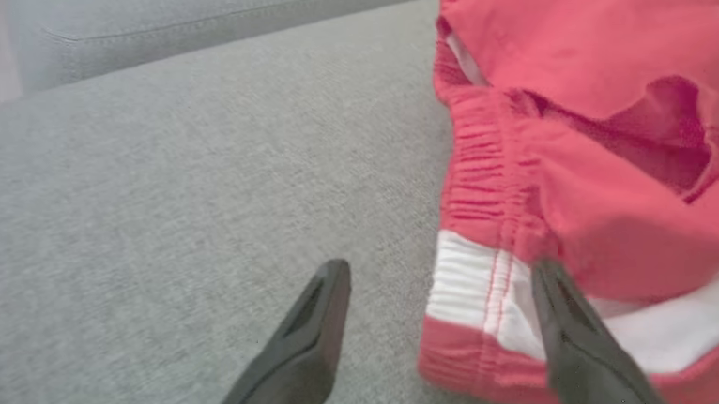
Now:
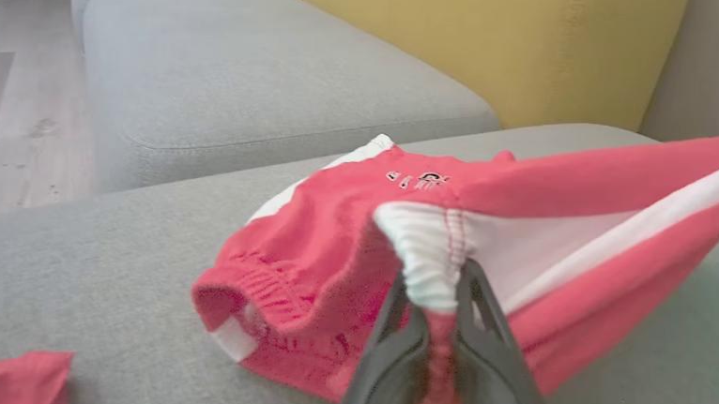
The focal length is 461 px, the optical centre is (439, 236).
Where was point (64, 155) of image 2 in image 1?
[5, 76]
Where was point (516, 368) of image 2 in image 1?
on the gripper
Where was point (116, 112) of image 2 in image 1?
[25, 0]
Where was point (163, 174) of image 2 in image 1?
[96, 74]
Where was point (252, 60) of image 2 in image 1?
out of view
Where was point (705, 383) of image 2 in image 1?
out of view
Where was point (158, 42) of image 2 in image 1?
out of view
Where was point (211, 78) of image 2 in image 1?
out of view
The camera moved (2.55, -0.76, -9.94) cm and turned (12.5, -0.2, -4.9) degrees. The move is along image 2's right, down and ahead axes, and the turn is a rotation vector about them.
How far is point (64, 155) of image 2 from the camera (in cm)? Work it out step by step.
In image 1: (5, 76)
Lens distortion: too large to triangulate
Depth by eye ≈ 108.7 cm
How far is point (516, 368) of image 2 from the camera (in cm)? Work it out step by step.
In image 1: it moves with the camera, so can't triangulate
Depth by eye ≈ 7.7 cm
